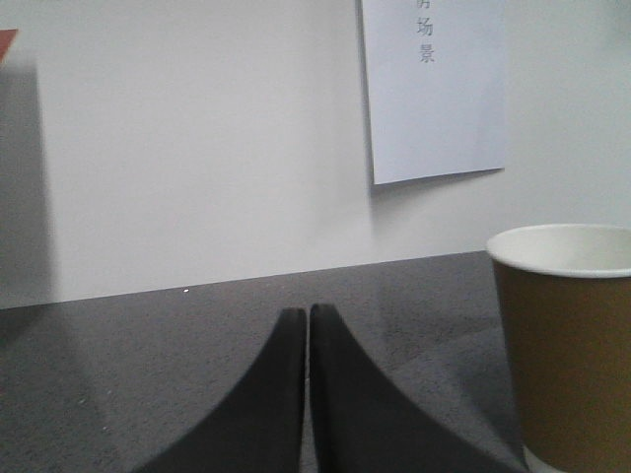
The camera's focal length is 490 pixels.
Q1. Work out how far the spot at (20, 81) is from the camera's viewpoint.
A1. I'd say 24 in.

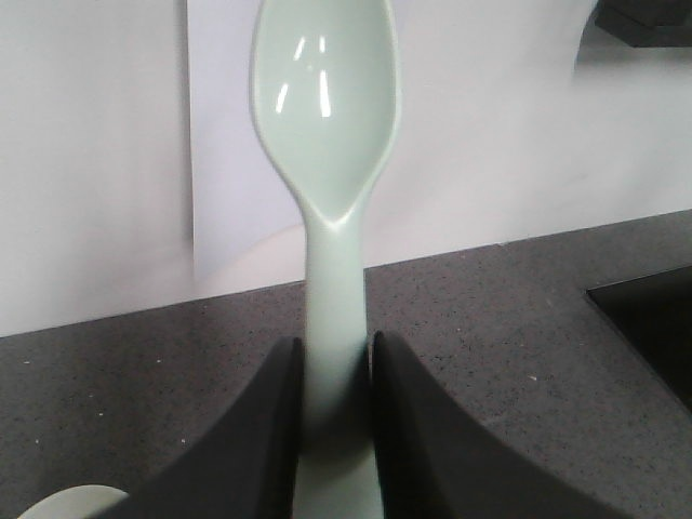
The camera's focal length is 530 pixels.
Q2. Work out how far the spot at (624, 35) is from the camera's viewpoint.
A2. I'd say 20 in.

